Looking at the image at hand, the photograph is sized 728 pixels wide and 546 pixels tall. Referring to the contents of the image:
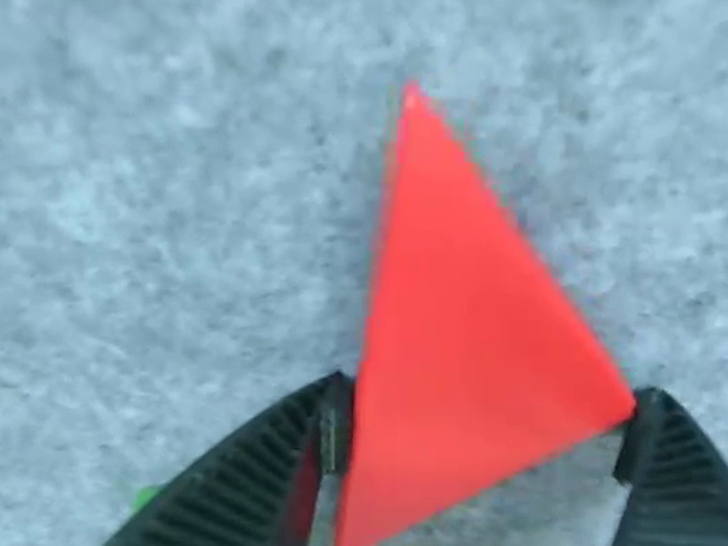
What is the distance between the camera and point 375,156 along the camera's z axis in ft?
0.302

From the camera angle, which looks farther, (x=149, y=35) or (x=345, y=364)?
(x=345, y=364)

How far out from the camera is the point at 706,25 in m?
0.080

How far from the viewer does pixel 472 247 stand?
9.0 centimetres

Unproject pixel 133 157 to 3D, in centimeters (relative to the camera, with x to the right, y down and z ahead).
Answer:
(-3.4, -1.7, 9.4)

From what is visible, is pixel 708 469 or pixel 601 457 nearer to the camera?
pixel 708 469

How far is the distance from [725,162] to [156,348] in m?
0.097

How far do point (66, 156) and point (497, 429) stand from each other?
0.265 ft

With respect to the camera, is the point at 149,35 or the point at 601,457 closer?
the point at 149,35

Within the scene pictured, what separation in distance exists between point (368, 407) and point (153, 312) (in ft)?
0.131

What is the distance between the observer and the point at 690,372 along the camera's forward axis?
0.108 metres

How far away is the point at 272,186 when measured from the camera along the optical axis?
0.095 meters

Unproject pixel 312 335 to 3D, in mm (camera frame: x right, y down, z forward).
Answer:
(-9, 11, 108)

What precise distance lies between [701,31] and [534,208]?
0.032m

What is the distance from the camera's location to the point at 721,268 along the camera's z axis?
0.097 metres

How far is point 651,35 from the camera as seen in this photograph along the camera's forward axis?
0.081 metres

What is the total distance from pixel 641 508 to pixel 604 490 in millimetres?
38

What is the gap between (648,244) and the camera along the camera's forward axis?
9.7cm

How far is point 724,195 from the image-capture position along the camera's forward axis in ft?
0.300

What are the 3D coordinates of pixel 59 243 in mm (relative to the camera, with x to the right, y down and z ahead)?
(-49, -5, 102)
